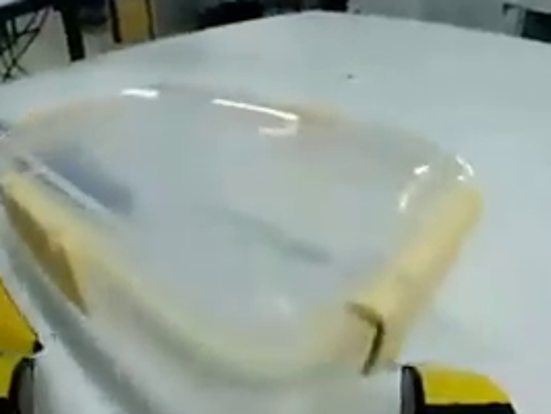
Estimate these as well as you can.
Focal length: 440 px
Q1. What's the depth to point (295, 61)? Round it.
A1. approximately 59 cm

Q2. Let me know the depth of point (549, 79). Round it.
A2. approximately 52 cm

Q3. Can you tell how far point (547, 15) is from the camera? Round it.
A3. approximately 175 cm

Q4. What's the depth of point (489, 148) in this frame? Round it.
A4. approximately 32 cm

